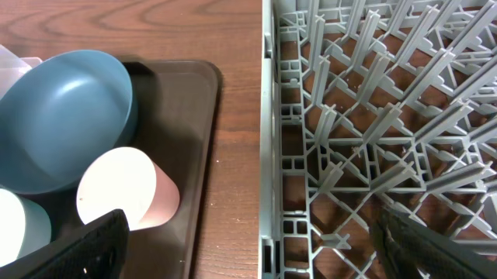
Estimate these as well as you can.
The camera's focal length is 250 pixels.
If the camera pans steadily, which direction, left or right, keeps the grey plastic lattice rack @ (x=338, y=33) in view the longest? Return JSON.
=> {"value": "right"}
Would a gripper entering from the right border of the photo reach the grey plastic lattice rack @ (x=338, y=33) sooner than one entering from the left border? Return JSON.
=> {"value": "yes"}
